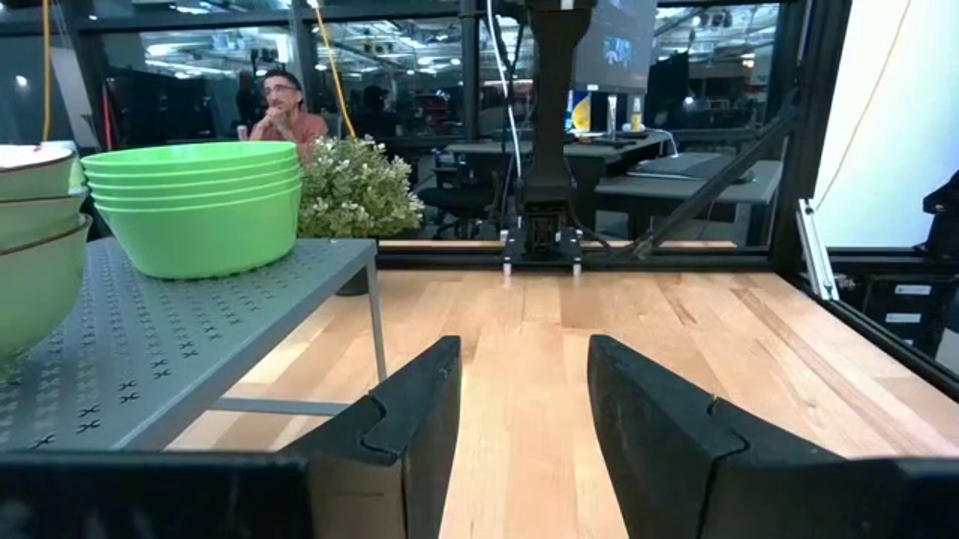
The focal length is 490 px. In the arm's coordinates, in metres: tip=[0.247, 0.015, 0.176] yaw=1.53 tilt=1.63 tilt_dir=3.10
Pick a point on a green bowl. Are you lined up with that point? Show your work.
Green bowl: pixel (195, 241)
Going straight down, the gripper lands: below the image
Offset right in the image ~ -0.177 m
Offset up in the image ~ 0.174 m
Image right, in the arm's axes = (cos(yaw), sin(yaw)) = (cos(1.53), sin(1.53)) = (0.041, 0.999)
Image up, in the arm's axes = (-sin(yaw), cos(yaw)) = (-0.999, 0.041)
Move = offset right * image right + offset up * image up = -0.177 * (0.041, 0.999) + 0.174 * (-0.999, 0.041) = (-0.181, -0.170) m
Goal = tip + move = (0.247, 0.015) + (-0.181, -0.170) = (0.066, -0.155) m
Distance to move = sqrt((-0.181)**2 + (-0.170)**2) = 0.248 m
Lined up (within 0.02 m)? 0.248 >= 0.02, so no
